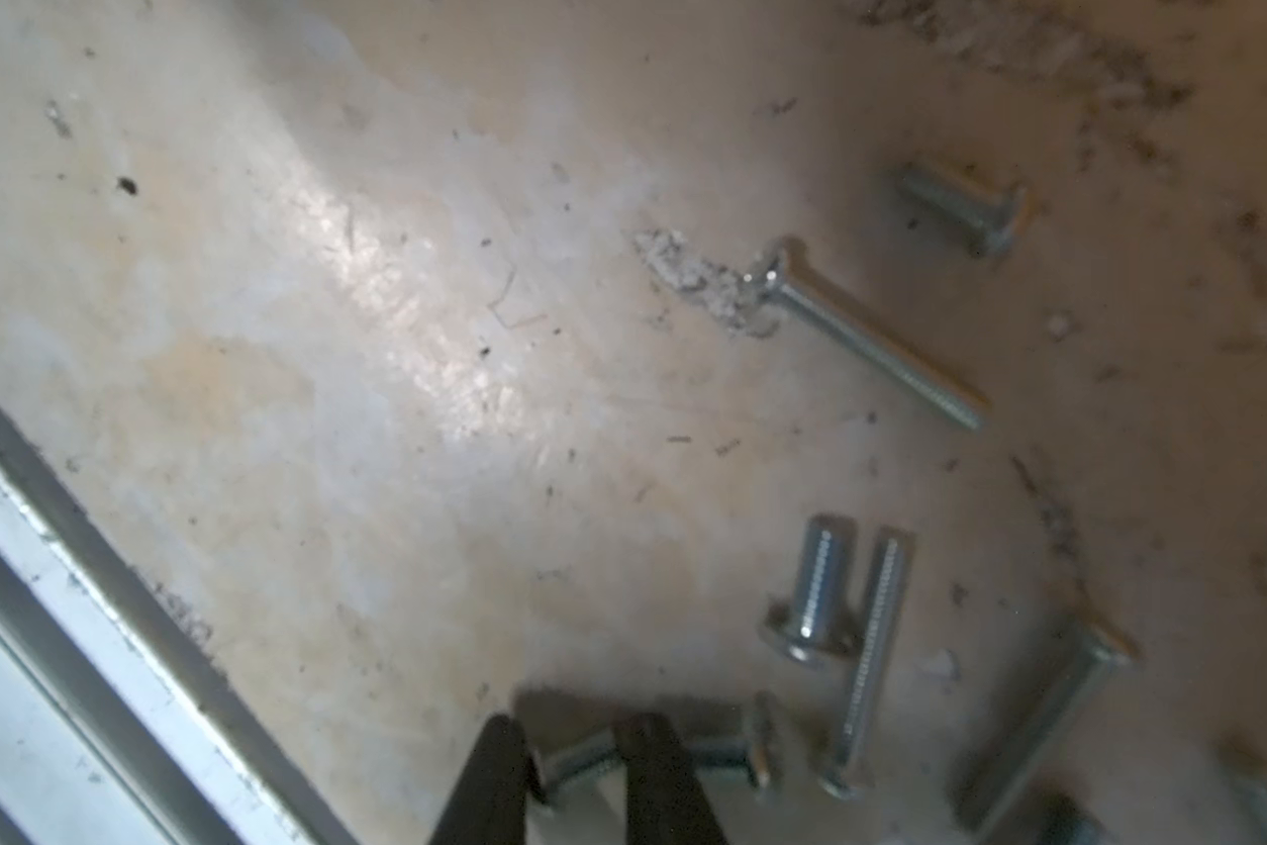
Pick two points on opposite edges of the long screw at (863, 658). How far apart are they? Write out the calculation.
Physical size ≈ 3.6 cm
Edges: (836, 796), (890, 528)
Size in the image = sqrt((890 - 836)^2 + (796 - 528)^2) = 273 px
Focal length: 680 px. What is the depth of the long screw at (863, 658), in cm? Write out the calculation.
Distance = focal length * physical size / size in the image = 680 * 3.6 / 273 = 9.0 cm
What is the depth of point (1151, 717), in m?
0.09
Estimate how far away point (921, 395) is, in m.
0.08
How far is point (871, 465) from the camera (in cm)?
8.7
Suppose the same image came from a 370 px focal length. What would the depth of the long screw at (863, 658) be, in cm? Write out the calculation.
Distance = focal length * physical size / size in the image = 370 * 3.6 / 273 = 4.9 cm
